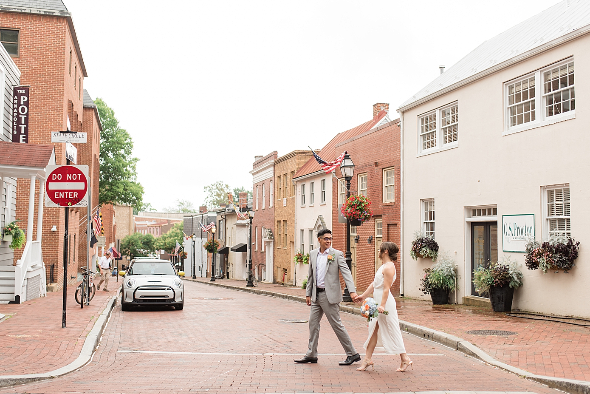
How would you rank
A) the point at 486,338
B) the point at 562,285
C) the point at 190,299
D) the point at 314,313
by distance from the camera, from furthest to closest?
1. the point at 190,299
2. the point at 562,285
3. the point at 486,338
4. the point at 314,313

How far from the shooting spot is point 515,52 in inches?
572

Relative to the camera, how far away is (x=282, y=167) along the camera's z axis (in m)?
36.5

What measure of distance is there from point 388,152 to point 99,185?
31408 millimetres

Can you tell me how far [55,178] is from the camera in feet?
36.4

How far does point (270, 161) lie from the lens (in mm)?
38323

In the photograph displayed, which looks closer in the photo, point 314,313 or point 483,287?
point 314,313

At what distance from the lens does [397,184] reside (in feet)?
67.0

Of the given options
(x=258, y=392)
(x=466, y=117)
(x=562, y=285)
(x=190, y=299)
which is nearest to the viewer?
(x=258, y=392)

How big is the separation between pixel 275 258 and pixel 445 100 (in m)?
21.9

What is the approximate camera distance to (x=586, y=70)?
1214cm

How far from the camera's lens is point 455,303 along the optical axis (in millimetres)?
16848

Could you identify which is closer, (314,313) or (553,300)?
(314,313)

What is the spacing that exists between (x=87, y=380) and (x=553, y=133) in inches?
427

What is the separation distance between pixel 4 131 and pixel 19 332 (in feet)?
31.5

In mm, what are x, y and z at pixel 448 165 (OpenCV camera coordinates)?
(4548, -917, 17157)

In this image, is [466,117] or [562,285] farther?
[466,117]

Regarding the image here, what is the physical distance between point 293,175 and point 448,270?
60.2 feet

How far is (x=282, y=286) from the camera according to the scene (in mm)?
32435

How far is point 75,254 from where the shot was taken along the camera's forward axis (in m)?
30.4

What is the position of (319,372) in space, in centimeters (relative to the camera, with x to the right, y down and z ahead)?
(33, 232, 765)

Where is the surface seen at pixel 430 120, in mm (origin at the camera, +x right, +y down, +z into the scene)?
(4341, -2436, 18575)

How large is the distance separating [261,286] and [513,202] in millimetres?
20988
